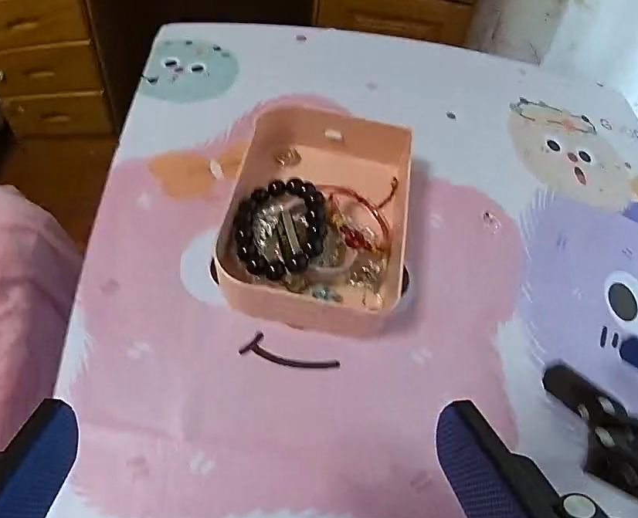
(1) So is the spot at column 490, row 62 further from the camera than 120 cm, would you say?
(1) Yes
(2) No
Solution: (2)
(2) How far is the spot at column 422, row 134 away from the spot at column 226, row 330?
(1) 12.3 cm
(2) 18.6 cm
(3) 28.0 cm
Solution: (3)
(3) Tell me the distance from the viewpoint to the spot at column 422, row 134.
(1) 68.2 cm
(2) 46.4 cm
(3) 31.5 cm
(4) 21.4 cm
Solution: (2)
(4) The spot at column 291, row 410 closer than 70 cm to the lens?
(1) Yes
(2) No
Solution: (1)
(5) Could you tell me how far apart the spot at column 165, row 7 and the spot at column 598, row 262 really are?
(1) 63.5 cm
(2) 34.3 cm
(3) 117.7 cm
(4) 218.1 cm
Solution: (3)
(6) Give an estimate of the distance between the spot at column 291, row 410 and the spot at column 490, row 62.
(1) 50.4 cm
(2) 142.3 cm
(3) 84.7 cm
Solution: (1)
